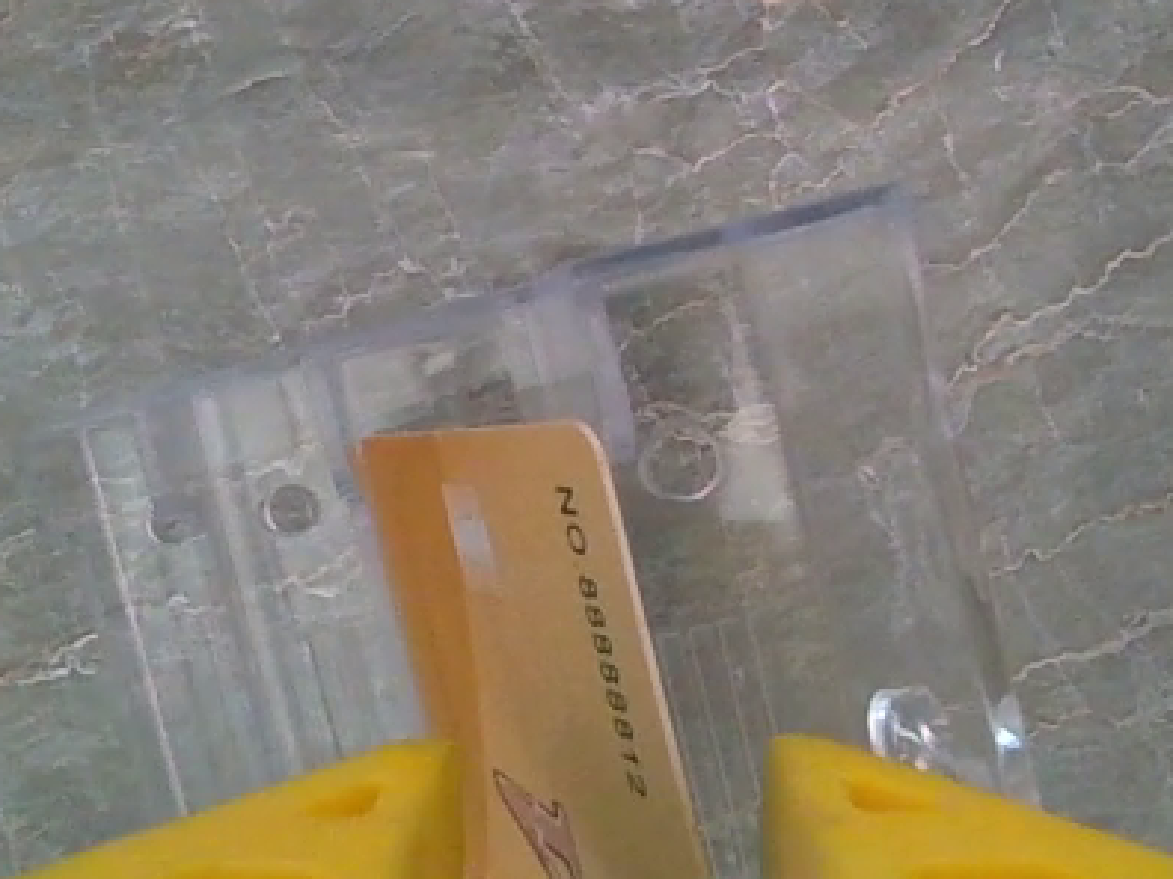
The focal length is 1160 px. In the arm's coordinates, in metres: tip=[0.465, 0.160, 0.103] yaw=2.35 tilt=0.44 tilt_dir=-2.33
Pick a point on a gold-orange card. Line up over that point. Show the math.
Gold-orange card: at (538, 634)
Where the gripper would land: (613, 792)
Gap right in the picture ≈ -0.006 m
Gap up in the picture ≈ 0.012 m
Picture right, in the arm's axes = (cos(yaw), sin(yaw)) = (cos(2.35), sin(2.35)) = (-0.703, 0.711)
Picture up, in the arm's axes = (-sin(yaw), cos(yaw)) = (-0.711, -0.703)
Move = gap right * picture right + gap up * picture up = -0.006 * (-0.703, 0.711) + 0.012 * (-0.711, -0.703) = (-0.004, -0.013) m
Goal = tip + move = (0.465, 0.160) + (-0.004, -0.013) = (0.461, 0.147) m
Length of the move = sqrt((-0.004)^2 + (-0.013)^2) = 0.014 m
Already lined up (within 0.02 m)? 0.014 < 0.02, so yes
